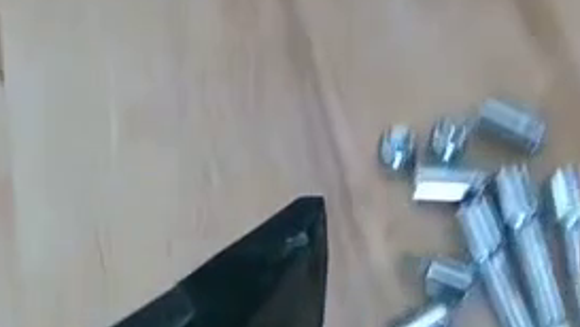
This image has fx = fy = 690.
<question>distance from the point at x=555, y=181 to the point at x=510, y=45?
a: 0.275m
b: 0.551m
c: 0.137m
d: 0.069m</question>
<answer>d</answer>
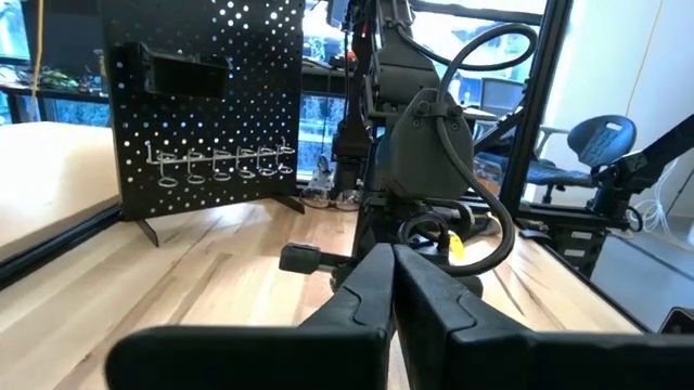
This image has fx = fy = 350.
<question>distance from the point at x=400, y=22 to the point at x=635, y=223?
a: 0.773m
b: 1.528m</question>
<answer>a</answer>
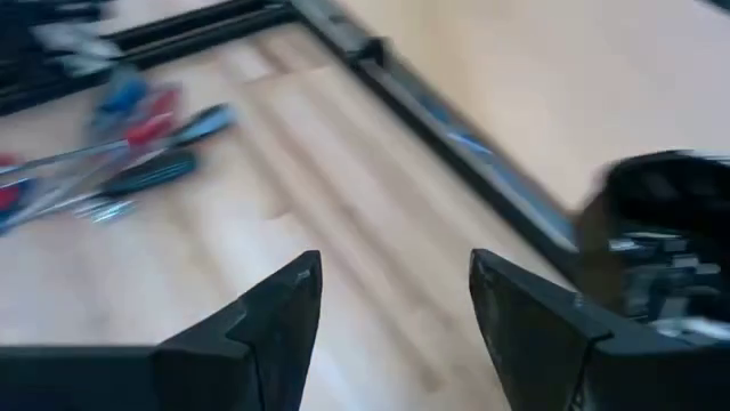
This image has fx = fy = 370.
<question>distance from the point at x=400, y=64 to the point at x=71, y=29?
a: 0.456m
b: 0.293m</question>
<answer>a</answer>
